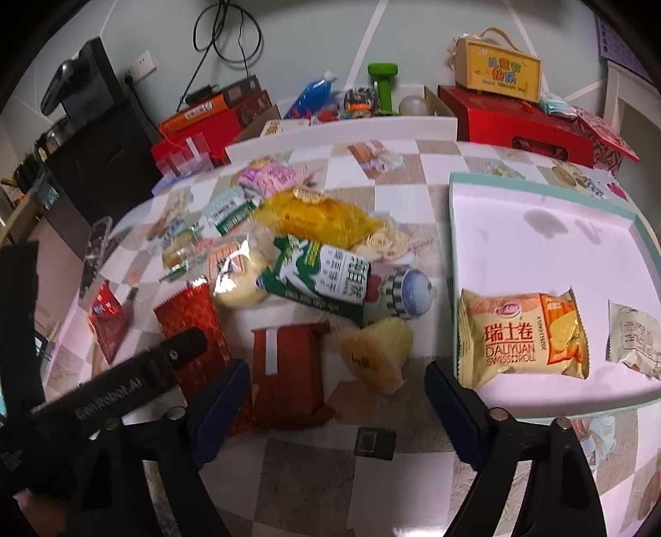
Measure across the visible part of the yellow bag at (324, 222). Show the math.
Real span ≈ 10.4 cm
Endpoints: (263, 200), (368, 238)
Span in the image = √((368 − 263)² + (238 − 200)²) = 112 px
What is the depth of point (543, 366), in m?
0.108
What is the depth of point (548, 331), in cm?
11.2
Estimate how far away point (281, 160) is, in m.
0.336
